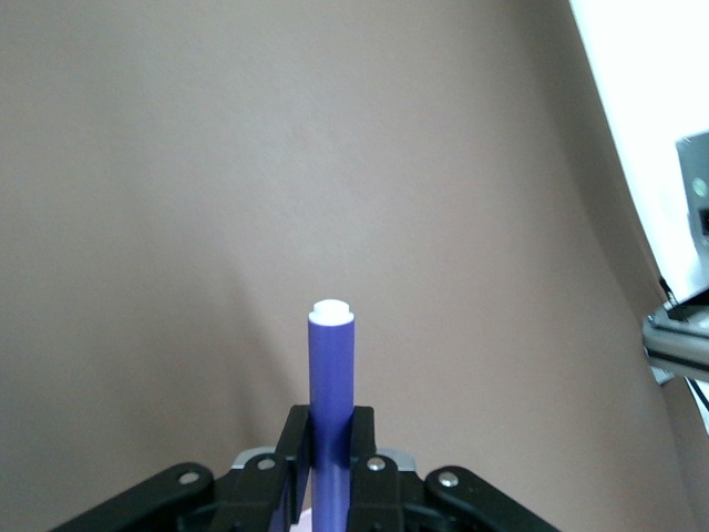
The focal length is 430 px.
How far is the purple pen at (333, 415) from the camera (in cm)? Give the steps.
True span ~ 1.4 cm
Edge pixels: (310, 415), (351, 415)
Span in the image = 351 - 310 = 41 px
Depth = focal length * true span / span in the image = 430 * 1.4 / 41 = 14.7 cm
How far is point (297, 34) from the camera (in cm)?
35.0
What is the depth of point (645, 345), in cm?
43.5
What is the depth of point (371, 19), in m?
0.362
